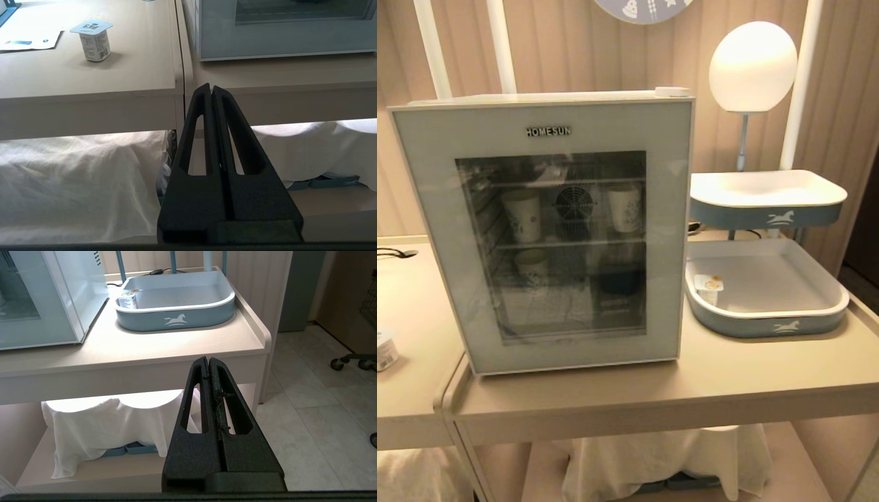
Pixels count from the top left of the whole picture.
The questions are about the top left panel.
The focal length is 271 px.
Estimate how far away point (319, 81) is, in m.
0.477
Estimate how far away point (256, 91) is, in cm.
47.3
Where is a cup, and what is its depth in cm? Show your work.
Position in the image: (94, 41)
Endpoints: (87, 20), (107, 56)
Span in the image = sqrt((107 - 87)**2 + (56 - 20)**2) = 41 px
True span ~ 7.7 cm
Distance from the camera = focal length * true span / span in the image = 271 * 7.7 / 41 = 50.9 cm
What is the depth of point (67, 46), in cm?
58.7
